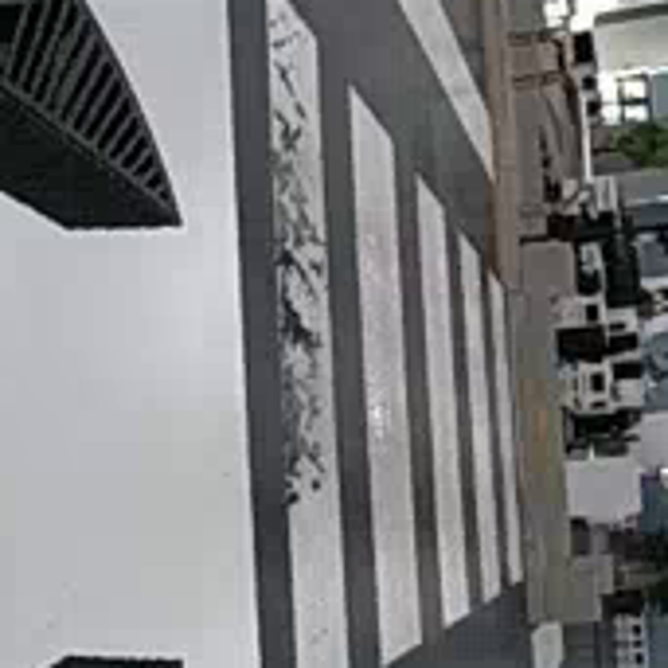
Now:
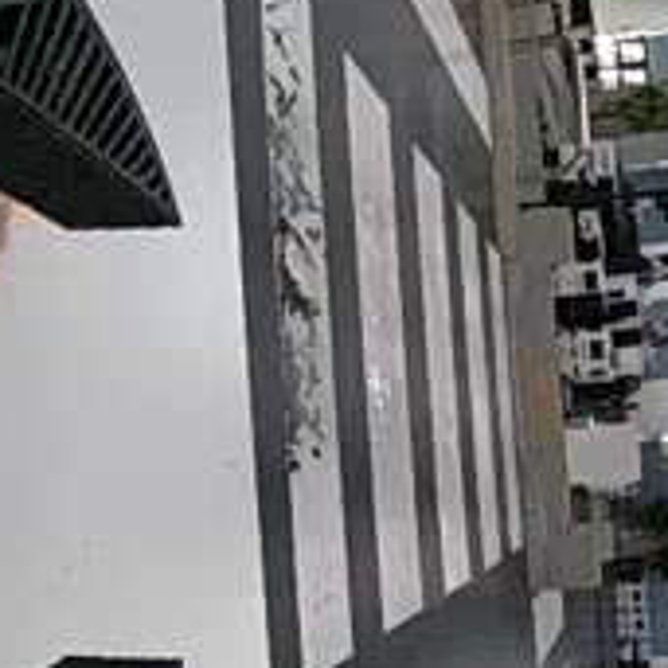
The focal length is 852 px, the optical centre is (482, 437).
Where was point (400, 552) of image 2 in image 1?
[398, 584]
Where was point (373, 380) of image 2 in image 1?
[373, 412]
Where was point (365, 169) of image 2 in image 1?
[368, 202]
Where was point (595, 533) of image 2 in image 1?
[595, 565]
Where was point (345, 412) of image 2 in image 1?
[345, 443]
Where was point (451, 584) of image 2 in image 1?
[449, 616]
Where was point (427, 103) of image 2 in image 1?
[430, 133]
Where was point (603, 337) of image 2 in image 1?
[604, 369]
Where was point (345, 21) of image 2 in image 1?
[350, 58]
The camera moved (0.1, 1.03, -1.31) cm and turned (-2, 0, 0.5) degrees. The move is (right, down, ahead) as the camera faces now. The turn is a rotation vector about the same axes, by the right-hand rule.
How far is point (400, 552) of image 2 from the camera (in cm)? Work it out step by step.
Same point in image 1: (398, 584)
Lens distortion: small
With the camera's turn undone = (398, 584) rotated by (2, 0, -0.5) degrees = (400, 554)
Parallax in y = 554 − 552 = 2 px, too small to triangulate
Depth ≈ 342.2 cm
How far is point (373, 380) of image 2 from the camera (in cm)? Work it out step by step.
Same point in image 1: (373, 412)
Lens distortion: small
With the camera's turn undone = (373, 412) rotated by (2, 0, -0.5) degrees = (372, 383)
Parallax in y = 383 − 380 = 3 px, too small to triangulate
Depth ≈ 326.7 cm
